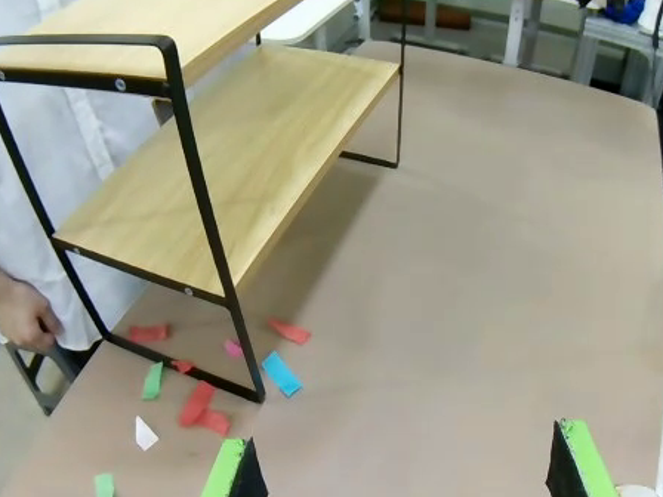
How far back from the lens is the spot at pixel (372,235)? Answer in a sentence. From where the picture was taken, the spot at pixel (372,235) is about 664 millimeters away.
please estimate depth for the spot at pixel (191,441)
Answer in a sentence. The distance between the lens and the spot at pixel (191,441) is 482 millimeters.
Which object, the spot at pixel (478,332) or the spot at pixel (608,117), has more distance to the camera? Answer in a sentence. Of the spot at pixel (478,332) and the spot at pixel (608,117), the more remote from the camera is the spot at pixel (608,117).
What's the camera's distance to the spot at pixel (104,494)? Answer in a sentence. Measured from the camera, the spot at pixel (104,494) is 440 millimeters away.
